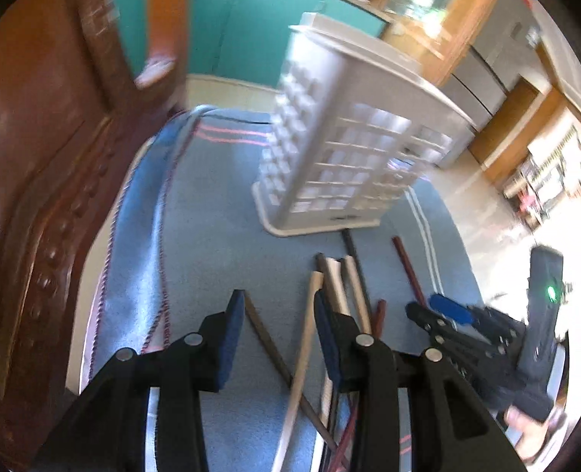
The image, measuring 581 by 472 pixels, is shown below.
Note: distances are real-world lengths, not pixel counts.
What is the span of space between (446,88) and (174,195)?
1.70m

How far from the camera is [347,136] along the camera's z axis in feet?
0.48

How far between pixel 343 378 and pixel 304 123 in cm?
14.8

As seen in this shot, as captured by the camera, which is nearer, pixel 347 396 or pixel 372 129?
pixel 372 129

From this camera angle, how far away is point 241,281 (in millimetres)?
197

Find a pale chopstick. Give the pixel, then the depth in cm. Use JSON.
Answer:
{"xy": [307, 336], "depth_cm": 18.9}

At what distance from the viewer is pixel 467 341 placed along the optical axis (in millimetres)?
133

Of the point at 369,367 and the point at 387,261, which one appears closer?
the point at 369,367

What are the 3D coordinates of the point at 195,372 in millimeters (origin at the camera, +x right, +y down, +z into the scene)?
(-31, 45, 63)

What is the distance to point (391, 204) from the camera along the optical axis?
0.26 meters

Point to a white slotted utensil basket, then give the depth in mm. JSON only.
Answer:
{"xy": [349, 164], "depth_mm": 174}

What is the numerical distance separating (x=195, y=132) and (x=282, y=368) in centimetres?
27.9

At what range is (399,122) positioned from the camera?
0.14m

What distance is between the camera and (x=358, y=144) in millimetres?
156

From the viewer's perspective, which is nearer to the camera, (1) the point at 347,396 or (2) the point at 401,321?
(1) the point at 347,396

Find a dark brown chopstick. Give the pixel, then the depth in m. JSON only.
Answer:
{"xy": [265, 339], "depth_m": 0.176}

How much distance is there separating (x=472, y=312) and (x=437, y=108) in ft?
0.65

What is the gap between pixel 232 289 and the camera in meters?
0.19

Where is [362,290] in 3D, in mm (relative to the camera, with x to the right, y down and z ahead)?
(76, 57, 233)

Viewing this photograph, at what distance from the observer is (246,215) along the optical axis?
0.761 feet
